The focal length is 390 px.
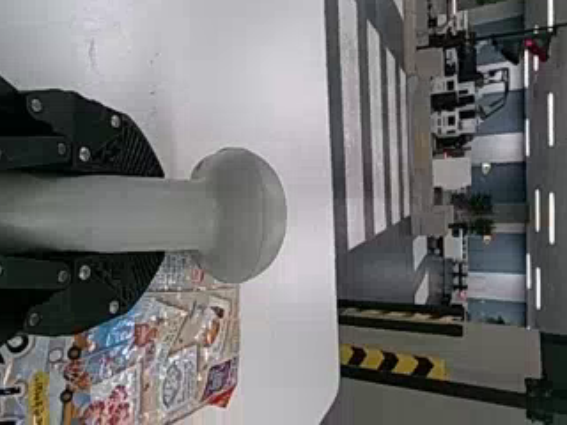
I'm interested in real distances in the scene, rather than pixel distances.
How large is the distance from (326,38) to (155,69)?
284.6cm

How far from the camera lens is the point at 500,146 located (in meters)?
14.029

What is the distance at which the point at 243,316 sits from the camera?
39.2 centimetres

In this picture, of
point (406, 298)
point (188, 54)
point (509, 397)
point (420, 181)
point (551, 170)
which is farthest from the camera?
point (551, 170)

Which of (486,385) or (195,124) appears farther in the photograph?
(486,385)

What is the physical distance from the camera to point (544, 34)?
5256 millimetres

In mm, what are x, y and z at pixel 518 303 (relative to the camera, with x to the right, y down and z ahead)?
(8585, 3341, 14013)

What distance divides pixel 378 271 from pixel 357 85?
195.0 centimetres

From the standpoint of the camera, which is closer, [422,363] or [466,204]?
[422,363]

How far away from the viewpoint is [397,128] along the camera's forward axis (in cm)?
536.0

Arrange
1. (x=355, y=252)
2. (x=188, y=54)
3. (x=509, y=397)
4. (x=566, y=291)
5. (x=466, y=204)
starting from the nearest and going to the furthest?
(x=188, y=54) → (x=509, y=397) → (x=355, y=252) → (x=566, y=291) → (x=466, y=204)

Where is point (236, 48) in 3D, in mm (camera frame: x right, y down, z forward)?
(-48, -167, 391)

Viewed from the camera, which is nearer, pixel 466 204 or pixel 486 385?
pixel 486 385

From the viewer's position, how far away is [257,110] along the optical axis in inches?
16.69

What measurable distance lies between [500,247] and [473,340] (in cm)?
1368.9

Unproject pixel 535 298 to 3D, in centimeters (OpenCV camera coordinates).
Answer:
(771.9, 263.1, 1170.7)

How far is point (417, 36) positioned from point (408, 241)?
3381 mm

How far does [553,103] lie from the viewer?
891.0cm

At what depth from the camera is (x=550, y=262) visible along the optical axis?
31.343 ft

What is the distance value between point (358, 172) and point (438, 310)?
1.482 metres

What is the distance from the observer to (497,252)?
14423 mm

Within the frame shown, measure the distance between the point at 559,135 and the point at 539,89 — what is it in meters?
2.788

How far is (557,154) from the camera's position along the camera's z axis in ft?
28.520
